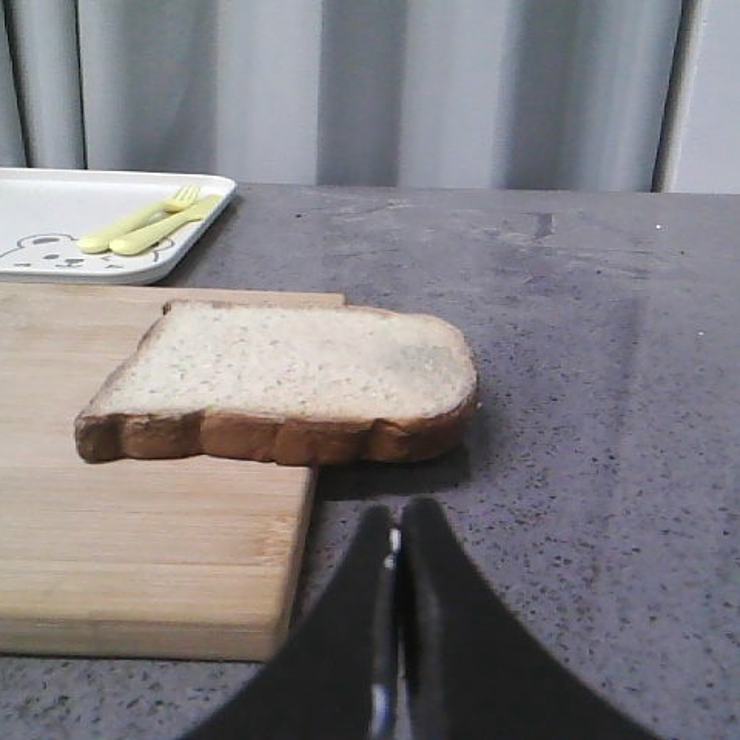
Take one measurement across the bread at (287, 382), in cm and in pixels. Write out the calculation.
True size ≈ 13.7 cm
Opposite edges: (106, 380), (477, 386)
Apparent size = √((477 - 106)² + (386 - 380)²) = 371 px
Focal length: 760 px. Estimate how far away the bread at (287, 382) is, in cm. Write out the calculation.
Depth = focal length · true size / apparent size = 760 · 13.7 / 371 = 28.1 cm
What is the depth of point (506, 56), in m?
0.697
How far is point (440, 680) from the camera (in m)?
0.069
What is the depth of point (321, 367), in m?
0.295
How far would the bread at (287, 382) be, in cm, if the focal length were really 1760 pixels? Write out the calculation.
Depth = focal length · true size / apparent size = 1760 · 13.7 / 371 = 65.0 cm
